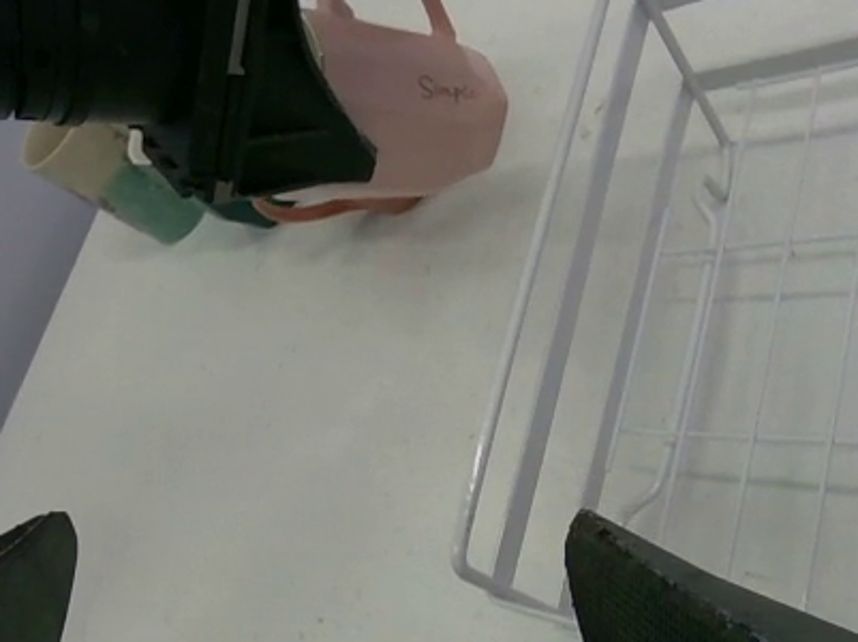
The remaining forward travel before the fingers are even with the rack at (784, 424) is 14 centimetres.
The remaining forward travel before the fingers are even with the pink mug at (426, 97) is 27 centimetres.
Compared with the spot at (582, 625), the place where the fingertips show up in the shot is higher.
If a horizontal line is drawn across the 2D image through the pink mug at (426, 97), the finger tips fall below it.
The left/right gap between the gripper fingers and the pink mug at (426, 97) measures 5 centimetres to the right.
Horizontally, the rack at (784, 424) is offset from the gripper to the right.
